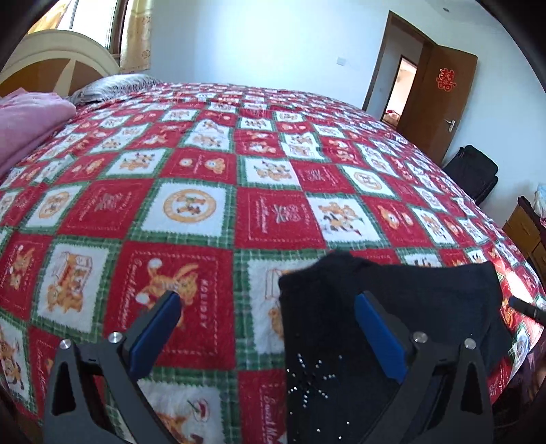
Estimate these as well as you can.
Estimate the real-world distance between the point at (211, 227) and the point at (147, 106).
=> About 23 inches
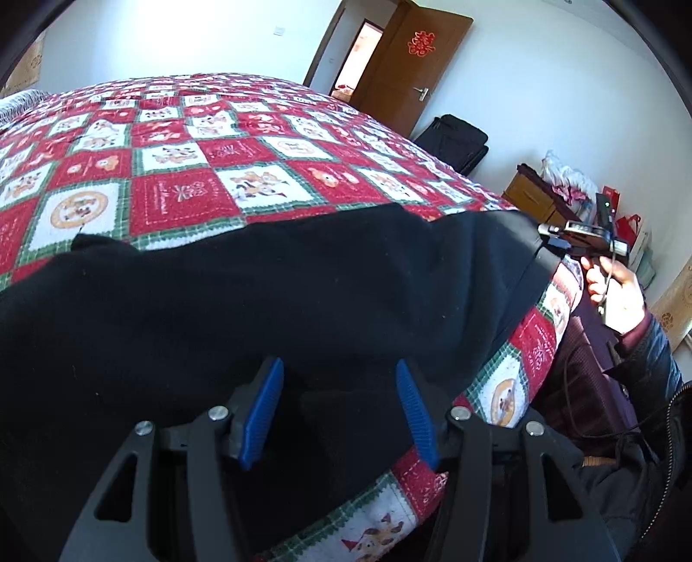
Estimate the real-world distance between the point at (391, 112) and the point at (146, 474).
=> About 119 inches
